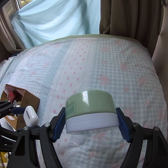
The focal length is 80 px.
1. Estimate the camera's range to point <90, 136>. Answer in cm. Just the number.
21.2
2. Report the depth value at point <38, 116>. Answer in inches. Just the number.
11.3
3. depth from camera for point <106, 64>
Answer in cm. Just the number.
34.4
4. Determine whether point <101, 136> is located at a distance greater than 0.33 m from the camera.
Nope
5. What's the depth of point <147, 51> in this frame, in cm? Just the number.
38.2
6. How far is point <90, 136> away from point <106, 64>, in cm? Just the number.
29.8
